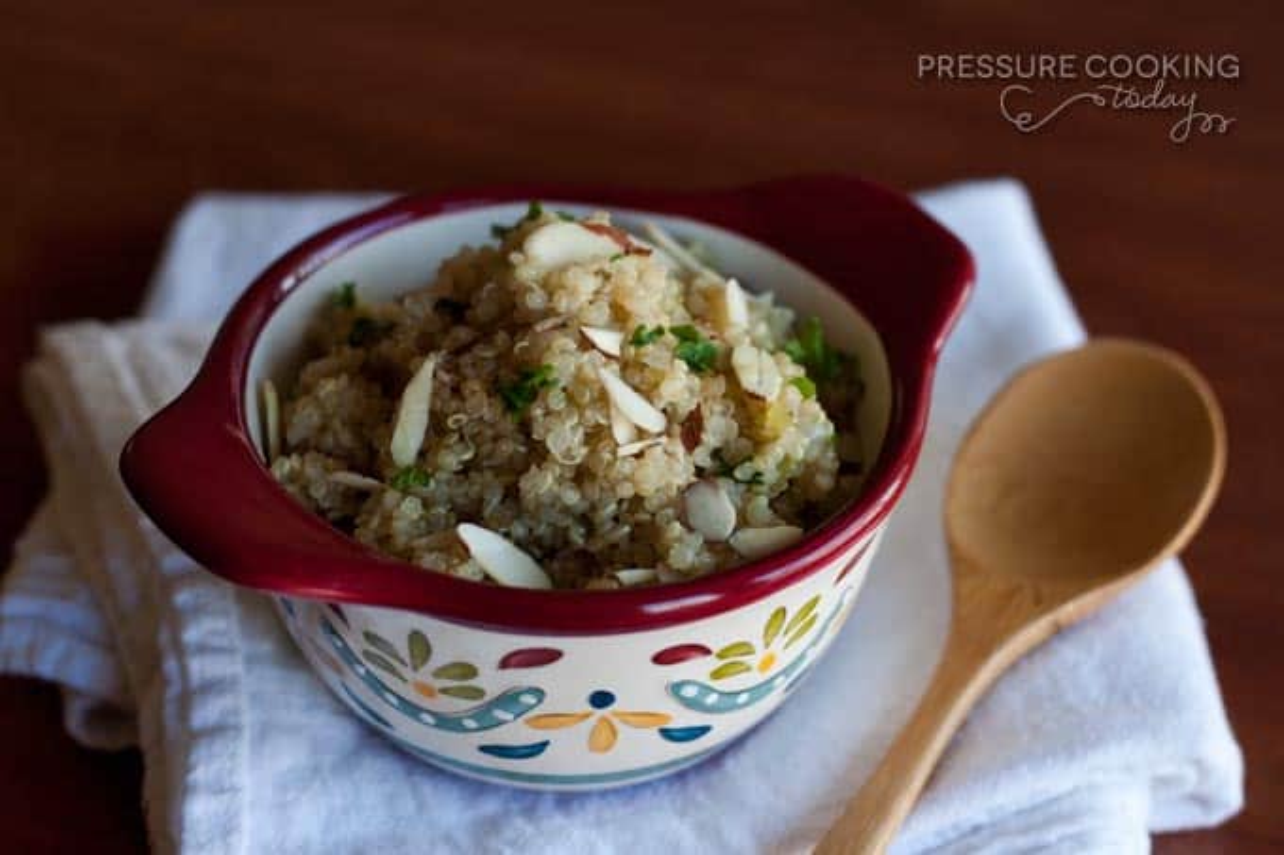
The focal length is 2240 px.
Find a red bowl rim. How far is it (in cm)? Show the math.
Pixel: (363, 576)
Opposite edges: (152, 516), (960, 304)
Span in pixels = √((960 − 152)² + (516 − 304)²) = 835 px
Actual span ≈ 15.3 cm
Depth = focal length × actual span ÷ span in pixels = 2240 × 15.3 ÷ 835 = 41.0 cm
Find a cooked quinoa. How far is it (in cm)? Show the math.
Pixel: (571, 414)
Opposite edges: (270, 419), (854, 414)
Span in pixels = √((854 − 270)² + (419 − 414)²) = 584 px
Actual span ≈ 11.0 cm
Depth = focal length × actual span ÷ span in pixels = 2240 × 11.0 ÷ 584 = 42.2 cm
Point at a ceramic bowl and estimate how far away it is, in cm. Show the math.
Pixel: (522, 638)
Opposite edges: (212, 570), (929, 382)
Span in pixels = √((929 − 212)² + (570 − 382)²) = 741 px
Actual span ≈ 13.9 cm
Depth = focal length × actual span ÷ span in pixels = 2240 × 13.9 ÷ 741 = 42.0 cm
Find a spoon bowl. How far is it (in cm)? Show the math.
Pixel: (1086, 467)
Opposite edges: (950, 546), (1213, 397)
Span in pixels = √((1213 − 950)² + (546 − 397)²) = 302 px
Actual span ≈ 6.8 cm
Depth = focal length × actual span ÷ span in pixels = 2240 × 6.8 ÷ 302 = 50.4 cm
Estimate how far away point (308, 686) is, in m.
0.450
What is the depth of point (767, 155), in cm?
66.5
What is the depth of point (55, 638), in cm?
47.9
